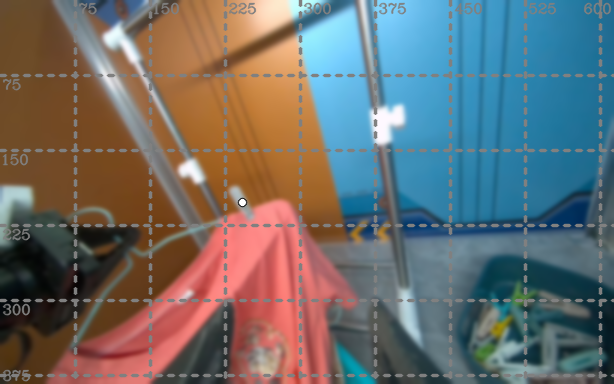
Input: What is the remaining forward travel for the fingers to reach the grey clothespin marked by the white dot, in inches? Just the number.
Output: 8.9
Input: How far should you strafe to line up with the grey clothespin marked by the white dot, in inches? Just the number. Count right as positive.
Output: -3.7
